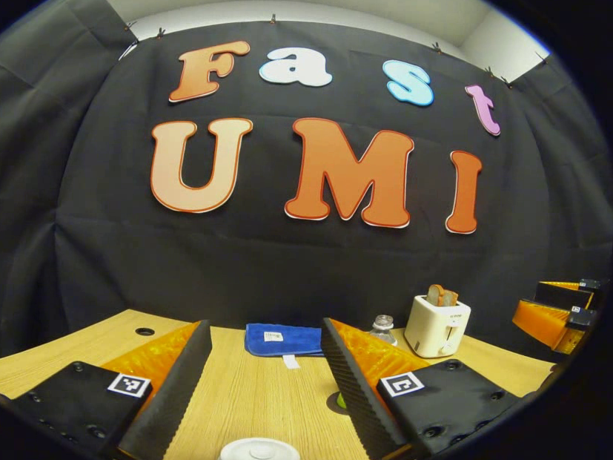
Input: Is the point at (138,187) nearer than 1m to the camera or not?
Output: Yes
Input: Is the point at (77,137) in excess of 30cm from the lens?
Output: Yes
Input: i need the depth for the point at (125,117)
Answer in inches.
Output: 20.2in
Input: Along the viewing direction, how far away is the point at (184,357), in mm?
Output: 88mm
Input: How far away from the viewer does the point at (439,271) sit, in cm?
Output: 60.1cm
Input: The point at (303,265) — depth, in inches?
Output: 24.7in
